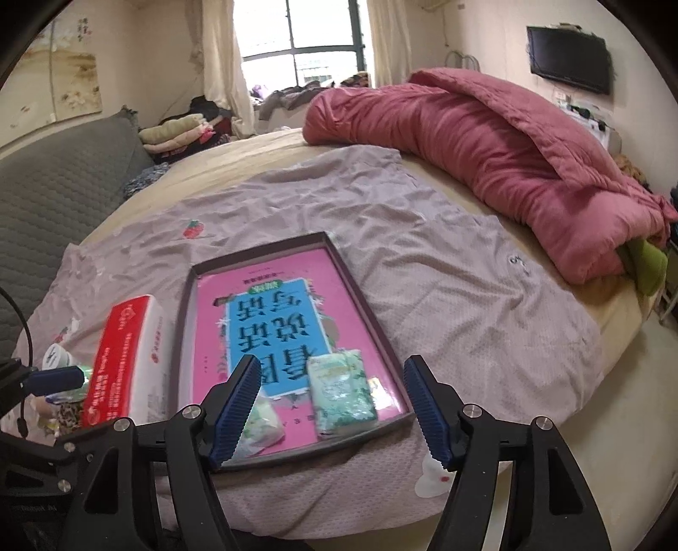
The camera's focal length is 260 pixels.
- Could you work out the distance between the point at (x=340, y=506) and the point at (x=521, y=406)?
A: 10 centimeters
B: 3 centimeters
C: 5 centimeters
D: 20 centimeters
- D
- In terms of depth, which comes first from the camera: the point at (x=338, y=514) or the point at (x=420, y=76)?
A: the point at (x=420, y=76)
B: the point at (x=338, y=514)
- B
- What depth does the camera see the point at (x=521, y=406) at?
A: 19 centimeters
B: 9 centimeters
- A
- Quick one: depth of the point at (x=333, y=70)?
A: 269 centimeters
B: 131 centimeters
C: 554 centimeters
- A
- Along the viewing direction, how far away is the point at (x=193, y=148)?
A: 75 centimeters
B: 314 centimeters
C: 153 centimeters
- C
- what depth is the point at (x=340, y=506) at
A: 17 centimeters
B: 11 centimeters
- A
